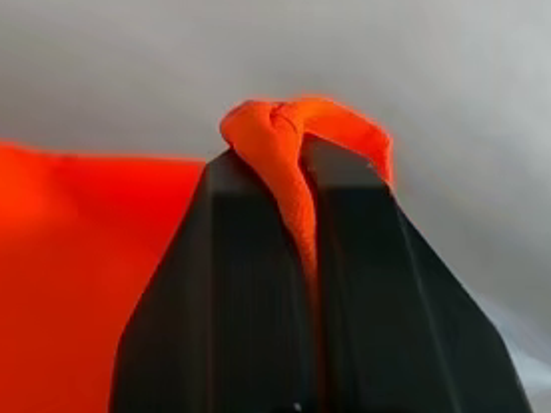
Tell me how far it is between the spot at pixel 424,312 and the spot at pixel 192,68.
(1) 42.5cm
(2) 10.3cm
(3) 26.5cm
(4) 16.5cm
(4)

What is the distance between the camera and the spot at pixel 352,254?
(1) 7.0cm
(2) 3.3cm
(1)

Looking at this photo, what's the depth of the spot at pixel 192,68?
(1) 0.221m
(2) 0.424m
(1)

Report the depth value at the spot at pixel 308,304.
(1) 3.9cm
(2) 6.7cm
(2)

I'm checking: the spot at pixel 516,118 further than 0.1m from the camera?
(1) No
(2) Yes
(2)

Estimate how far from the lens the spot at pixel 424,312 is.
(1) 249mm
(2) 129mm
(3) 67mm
(3)

